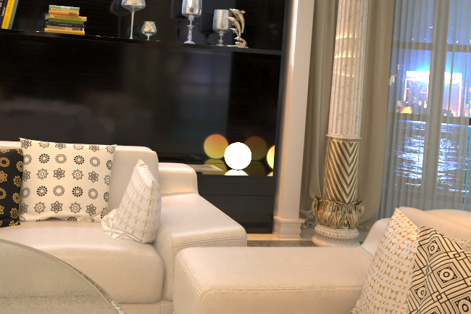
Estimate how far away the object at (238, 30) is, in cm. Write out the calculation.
Opposite edges: (236, 8), (238, 47)
True size ~ 29.5 cm
Apparent size = sqrt((238 - 236)**2 + (47 - 8)**2) = 39 px
Focal length ~ 640 px
Depth = focal length * true size / apparent size = 640 * 29.5 / 39 = 484.1 cm
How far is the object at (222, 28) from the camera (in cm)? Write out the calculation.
Opposite edges: (221, 9), (221, 46)
True size ~ 29.7 cm
Apparent size = 46 - 9 = 37 px
Depth = focal length * true size / apparent size = 640 * 29.7 / 37 = 513.7 cm
